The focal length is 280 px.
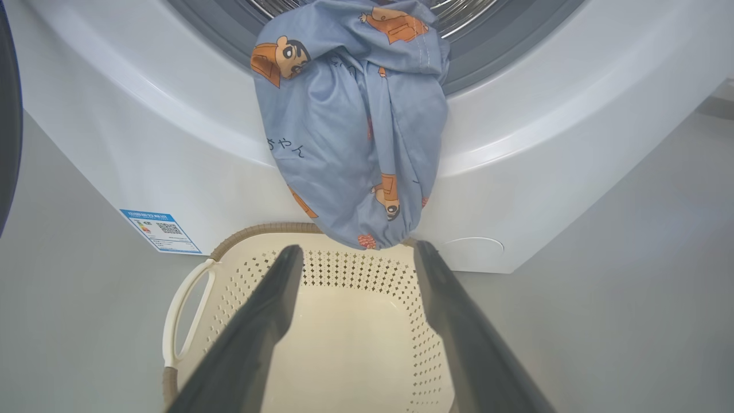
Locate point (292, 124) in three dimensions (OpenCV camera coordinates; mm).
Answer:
(-52, -54, 200)

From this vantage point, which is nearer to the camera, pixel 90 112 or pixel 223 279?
pixel 90 112

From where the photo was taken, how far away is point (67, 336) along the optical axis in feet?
1.12

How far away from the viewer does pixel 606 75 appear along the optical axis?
19.3cm

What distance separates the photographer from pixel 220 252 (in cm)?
29.9

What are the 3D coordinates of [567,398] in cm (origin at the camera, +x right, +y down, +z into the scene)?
(25.9, 25.4, 34.4)

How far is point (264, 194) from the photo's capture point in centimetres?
29.2

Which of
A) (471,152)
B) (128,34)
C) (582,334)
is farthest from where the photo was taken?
(582,334)

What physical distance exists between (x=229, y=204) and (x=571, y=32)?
0.33 metres

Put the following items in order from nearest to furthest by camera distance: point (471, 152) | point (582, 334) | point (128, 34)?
point (128, 34) → point (471, 152) → point (582, 334)

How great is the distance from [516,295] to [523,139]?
29.6 cm

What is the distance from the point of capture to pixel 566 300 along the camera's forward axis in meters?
0.43

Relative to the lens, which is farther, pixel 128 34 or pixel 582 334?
pixel 582 334

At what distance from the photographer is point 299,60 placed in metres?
0.18

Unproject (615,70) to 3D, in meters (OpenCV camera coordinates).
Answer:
(0.177, -0.092, 0.190)

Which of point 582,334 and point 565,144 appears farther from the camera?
point 582,334

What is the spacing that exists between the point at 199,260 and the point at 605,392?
59.9cm

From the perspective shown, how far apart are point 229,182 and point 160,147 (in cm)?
6.5

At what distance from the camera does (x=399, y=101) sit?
20.2 centimetres

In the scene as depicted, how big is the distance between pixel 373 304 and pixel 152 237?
31.5 centimetres

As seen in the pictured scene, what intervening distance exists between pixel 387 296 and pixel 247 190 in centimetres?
24.0

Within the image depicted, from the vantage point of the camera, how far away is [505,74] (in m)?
0.20

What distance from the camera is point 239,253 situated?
1.053 ft
